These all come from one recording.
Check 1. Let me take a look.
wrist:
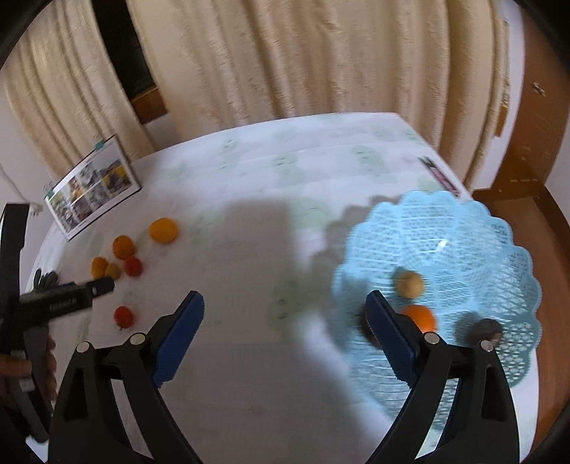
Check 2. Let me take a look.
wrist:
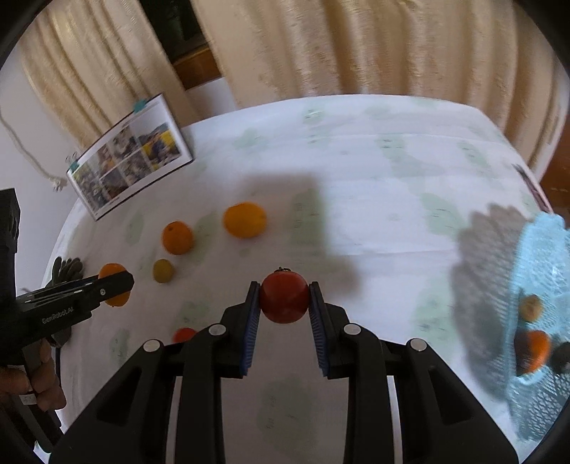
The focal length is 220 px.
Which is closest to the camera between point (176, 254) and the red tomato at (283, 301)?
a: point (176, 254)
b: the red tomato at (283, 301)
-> b
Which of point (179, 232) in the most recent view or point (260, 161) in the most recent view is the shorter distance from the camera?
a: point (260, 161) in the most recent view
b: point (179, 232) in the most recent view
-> b
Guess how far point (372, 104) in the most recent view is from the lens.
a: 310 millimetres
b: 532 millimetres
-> a
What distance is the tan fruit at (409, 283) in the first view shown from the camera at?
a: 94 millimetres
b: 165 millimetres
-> b
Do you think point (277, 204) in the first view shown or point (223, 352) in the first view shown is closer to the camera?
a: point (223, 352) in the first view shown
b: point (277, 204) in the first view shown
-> a
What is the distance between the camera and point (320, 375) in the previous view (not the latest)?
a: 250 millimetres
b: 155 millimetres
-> b
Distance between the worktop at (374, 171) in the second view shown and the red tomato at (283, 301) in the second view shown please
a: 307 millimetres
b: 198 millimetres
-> b
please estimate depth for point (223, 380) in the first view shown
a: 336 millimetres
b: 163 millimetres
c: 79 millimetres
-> b
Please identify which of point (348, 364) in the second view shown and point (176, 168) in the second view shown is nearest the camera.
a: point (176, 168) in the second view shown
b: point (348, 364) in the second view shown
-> b
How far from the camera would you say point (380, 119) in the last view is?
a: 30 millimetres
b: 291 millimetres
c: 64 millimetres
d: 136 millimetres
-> b
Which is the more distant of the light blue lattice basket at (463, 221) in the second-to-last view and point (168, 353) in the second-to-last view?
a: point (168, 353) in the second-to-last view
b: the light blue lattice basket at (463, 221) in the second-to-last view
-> b
